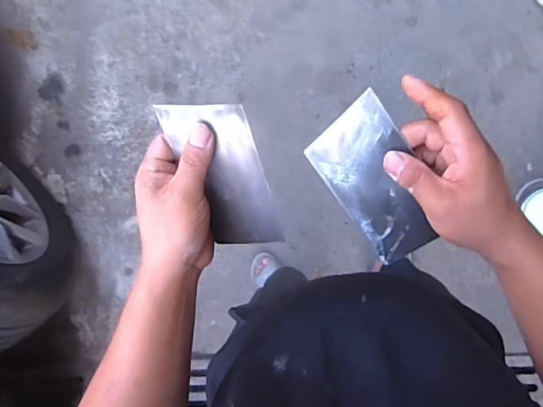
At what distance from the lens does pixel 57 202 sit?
4.961ft

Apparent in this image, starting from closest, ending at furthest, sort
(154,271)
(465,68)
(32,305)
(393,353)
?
(393,353), (154,271), (32,305), (465,68)

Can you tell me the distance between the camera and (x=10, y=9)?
157.5cm

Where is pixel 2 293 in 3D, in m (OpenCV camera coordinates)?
(-0.591, 0.199, 1.002)

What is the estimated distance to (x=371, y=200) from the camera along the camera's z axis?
378mm

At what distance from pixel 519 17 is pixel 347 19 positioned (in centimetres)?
54.4

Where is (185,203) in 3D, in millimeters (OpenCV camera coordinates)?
(-65, 0, 341)

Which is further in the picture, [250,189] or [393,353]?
[250,189]

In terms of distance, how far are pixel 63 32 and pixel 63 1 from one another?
0.383 ft

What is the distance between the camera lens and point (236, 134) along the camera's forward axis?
0.34 meters

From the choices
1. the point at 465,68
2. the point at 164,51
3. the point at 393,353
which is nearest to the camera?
the point at 393,353

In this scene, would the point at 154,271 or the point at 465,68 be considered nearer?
the point at 154,271

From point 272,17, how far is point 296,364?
1.37m

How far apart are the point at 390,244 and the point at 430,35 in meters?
1.23

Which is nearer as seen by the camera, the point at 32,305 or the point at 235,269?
the point at 32,305

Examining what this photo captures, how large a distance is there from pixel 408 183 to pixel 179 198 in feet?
0.58

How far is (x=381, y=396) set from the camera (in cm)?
27.5

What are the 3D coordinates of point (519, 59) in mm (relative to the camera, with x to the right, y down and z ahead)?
(782, -455, 1384)

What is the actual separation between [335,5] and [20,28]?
1.08 m

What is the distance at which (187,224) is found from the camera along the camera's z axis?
0.34m

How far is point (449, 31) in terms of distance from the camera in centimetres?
139.2

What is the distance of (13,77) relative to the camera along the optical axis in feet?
5.08

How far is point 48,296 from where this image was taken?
1167mm
